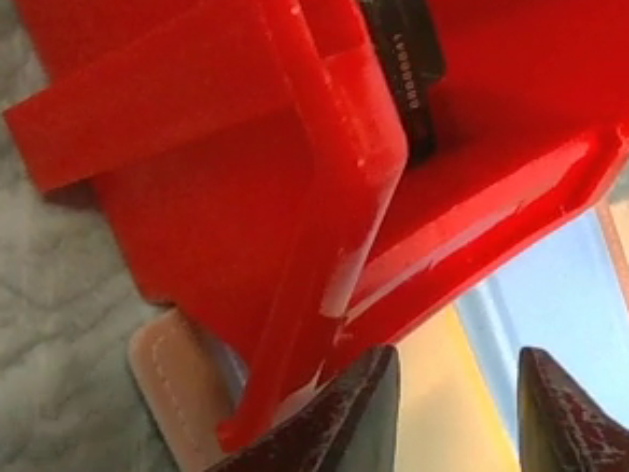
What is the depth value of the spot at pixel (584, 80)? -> From the look of it, the spot at pixel (584, 80) is 17.7 centimeters from the camera.
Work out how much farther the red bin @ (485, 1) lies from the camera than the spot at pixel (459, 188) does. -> The distance from the camera to the red bin @ (485, 1) minus the distance to the spot at pixel (459, 188) comes out to 2.5 centimeters.
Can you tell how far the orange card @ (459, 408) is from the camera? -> The z-distance from the camera to the orange card @ (459, 408) is 19.3 centimeters.
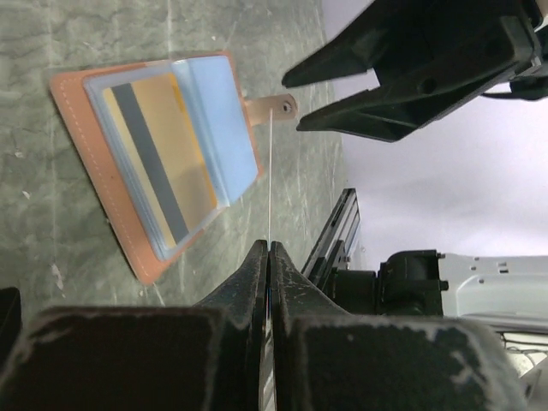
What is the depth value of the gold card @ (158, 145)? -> From the look of it, the gold card @ (158, 145) is 17.7 centimeters from the camera.
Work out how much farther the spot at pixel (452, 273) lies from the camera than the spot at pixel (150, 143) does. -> The distance from the camera to the spot at pixel (452, 273) minus the distance to the spot at pixel (150, 143) comes out to 22.4 centimeters.
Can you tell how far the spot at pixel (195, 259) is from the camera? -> The z-distance from the camera to the spot at pixel (195, 259) is 21.8 centimeters.
